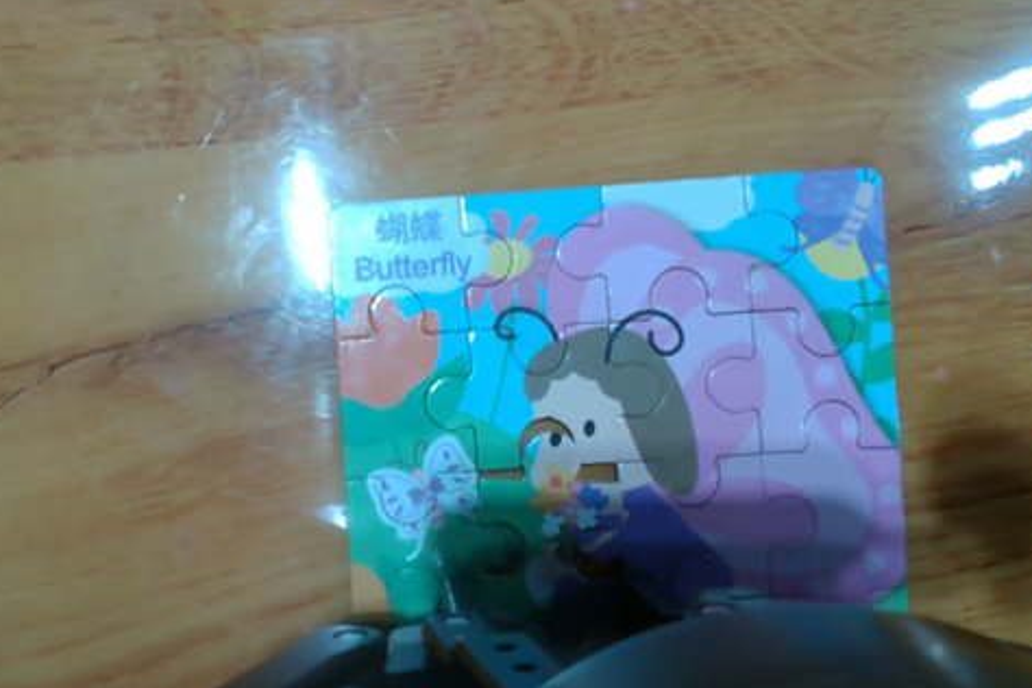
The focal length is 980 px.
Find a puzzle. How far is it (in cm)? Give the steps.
Location: (617, 349)
Opposite edges: (343, 418), (893, 388)
Size in pixels = sqrt((893 - 343)**2 + (418 - 388)**2) = 551 px
Physical size ~ 11.7 cm
Depth = focal length * physical size / size in pixels = 980 * 11.7 / 551 = 20.8 cm
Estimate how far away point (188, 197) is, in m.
0.216
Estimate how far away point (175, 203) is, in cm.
21.6
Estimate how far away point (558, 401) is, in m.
0.209
